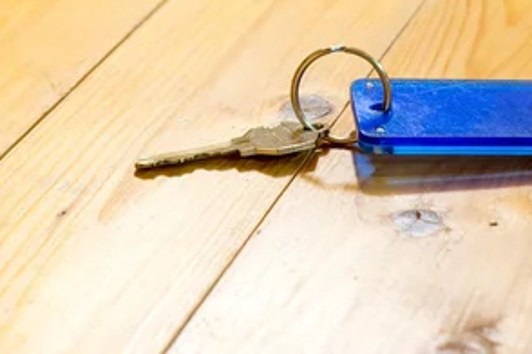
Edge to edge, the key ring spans 25 millimeters.
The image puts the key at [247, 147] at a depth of 623 millimeters.
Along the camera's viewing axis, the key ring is 630 millimeters out.
